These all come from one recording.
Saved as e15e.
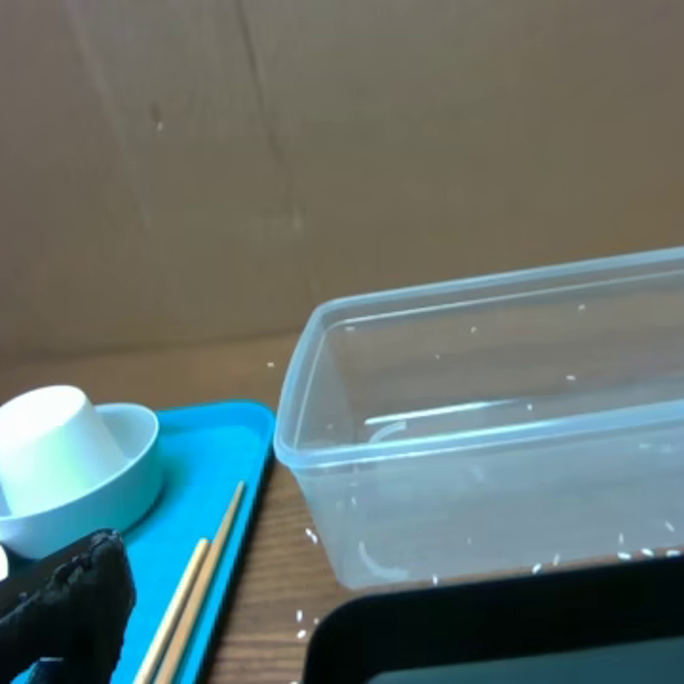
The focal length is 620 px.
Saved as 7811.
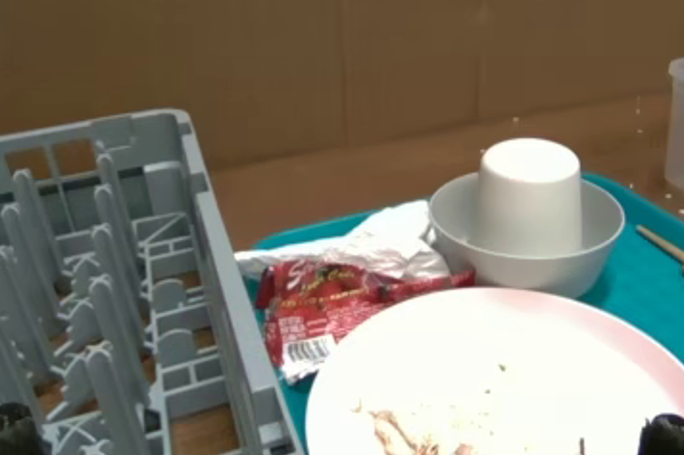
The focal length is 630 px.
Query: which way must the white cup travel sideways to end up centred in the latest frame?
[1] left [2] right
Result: [1]
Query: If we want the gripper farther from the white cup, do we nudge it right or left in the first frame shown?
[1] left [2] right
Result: [2]
